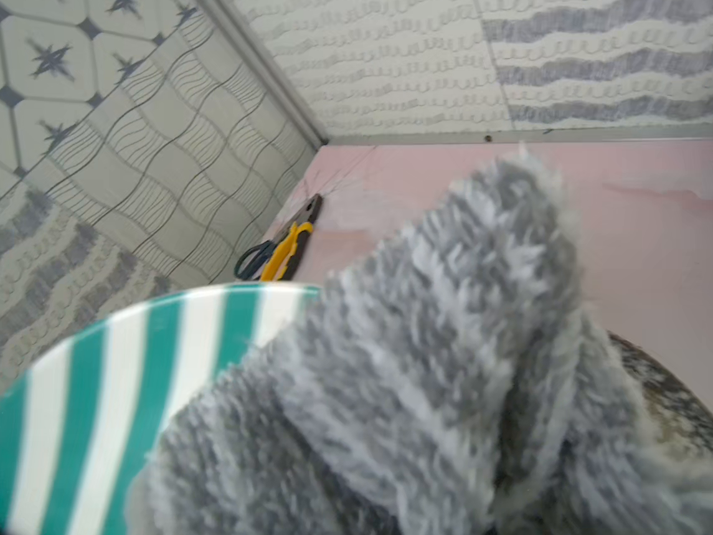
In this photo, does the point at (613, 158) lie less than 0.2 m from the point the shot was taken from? Nope.
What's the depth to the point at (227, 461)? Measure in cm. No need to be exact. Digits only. 10
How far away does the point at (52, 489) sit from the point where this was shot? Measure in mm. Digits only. 167
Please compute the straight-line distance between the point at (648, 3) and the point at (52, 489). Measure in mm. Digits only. 511
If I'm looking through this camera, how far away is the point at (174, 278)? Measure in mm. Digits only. 679
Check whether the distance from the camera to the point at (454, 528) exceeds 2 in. Yep.
